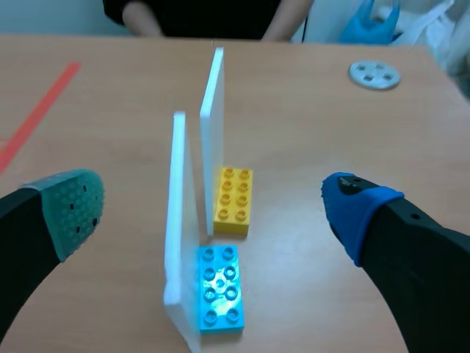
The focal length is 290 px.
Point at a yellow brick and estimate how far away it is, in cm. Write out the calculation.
Pixel: (232, 200)
Edges: (230, 233), (236, 168)
Apparent span = √((236 − 230)² + (233 − 168)²) = 65 px
Actual span ≈ 6.6 cm
Depth = focal length × actual span / apparent span = 290 × 6.6 / 65 = 29.4 cm
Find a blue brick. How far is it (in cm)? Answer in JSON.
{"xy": [219, 287], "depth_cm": 22.7}
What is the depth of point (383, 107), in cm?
41.9
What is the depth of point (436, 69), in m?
0.492
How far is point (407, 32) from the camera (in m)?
1.396
